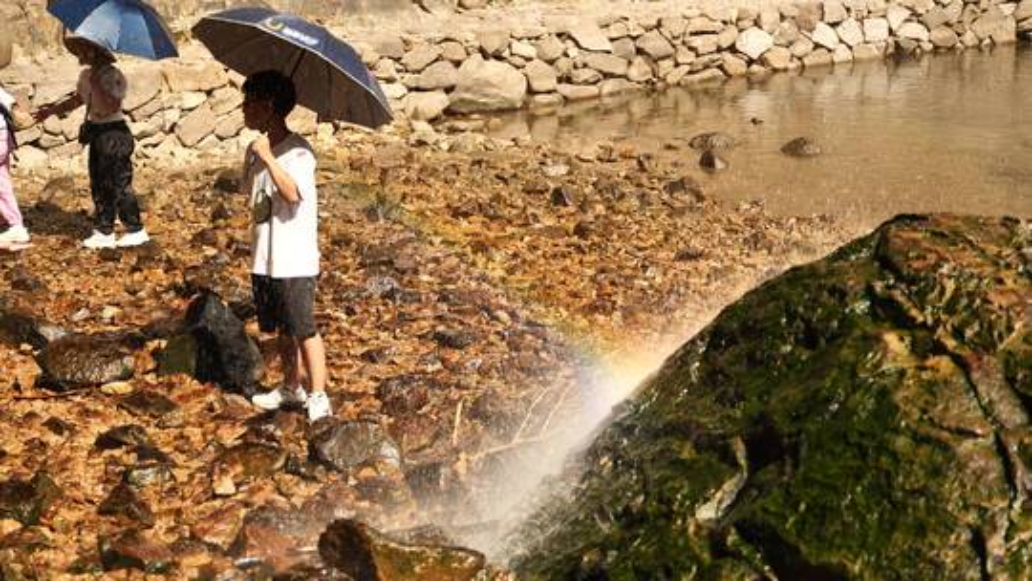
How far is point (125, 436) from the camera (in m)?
6.000
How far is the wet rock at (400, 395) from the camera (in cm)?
674.6
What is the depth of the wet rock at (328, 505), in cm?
564.8
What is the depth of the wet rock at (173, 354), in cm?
684.8
